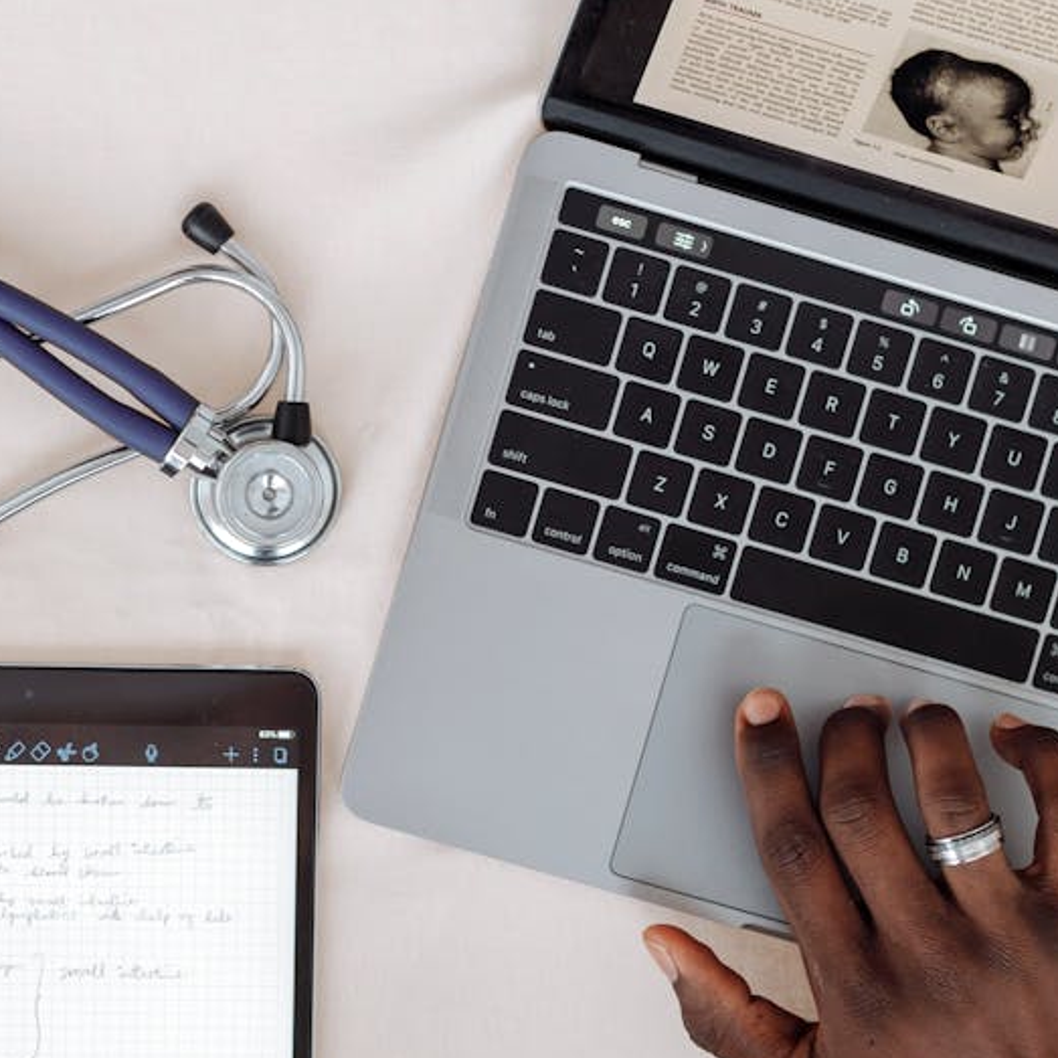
Q: From this vantage point, how far off is the keyboard key at (885, 615)? Use a full sentence.
A: The keyboard key at (885, 615) has a depth from the camera of 28.8 in.
Q: Check the length of the keyboard key at (885, 615). Use a full sentence.
A: In real life, the keyboard key at (885, 615) is about 3.6 in long.
Q: how far between the laptop keyboard at (953, 486) and the stethoscope at (11, 322)
Use a full sentence.
A: The segment joining the laptop keyboard at (953, 486) and the stethoscope at (11, 322) has a length of 11.3 in.
